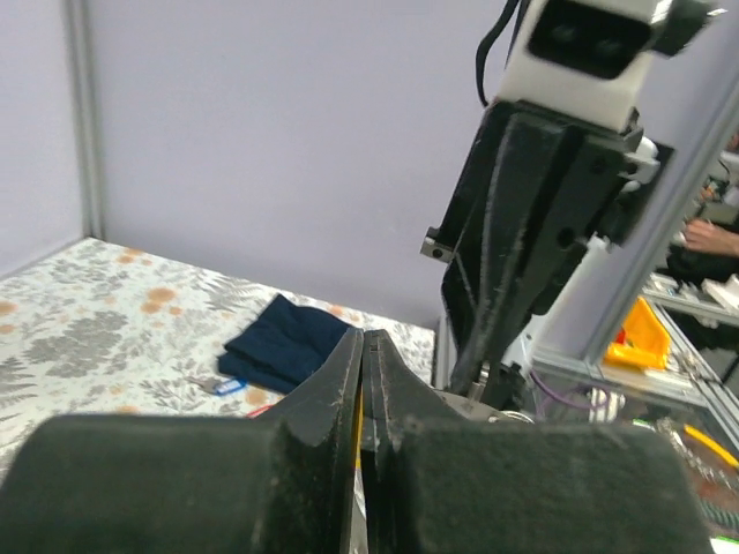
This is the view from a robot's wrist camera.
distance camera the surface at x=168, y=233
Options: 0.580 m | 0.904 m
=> 0.904 m
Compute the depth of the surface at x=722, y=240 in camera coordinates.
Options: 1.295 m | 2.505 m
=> 1.295 m
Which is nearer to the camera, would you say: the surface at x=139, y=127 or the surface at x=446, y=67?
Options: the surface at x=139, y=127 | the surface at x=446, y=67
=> the surface at x=446, y=67
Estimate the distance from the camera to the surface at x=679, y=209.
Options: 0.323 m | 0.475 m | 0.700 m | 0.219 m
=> 0.700 m
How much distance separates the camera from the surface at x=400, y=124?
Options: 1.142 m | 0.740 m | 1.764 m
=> 0.740 m
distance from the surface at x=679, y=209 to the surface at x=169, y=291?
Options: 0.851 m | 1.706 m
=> 0.851 m
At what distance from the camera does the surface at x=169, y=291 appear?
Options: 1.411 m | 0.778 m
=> 0.778 m
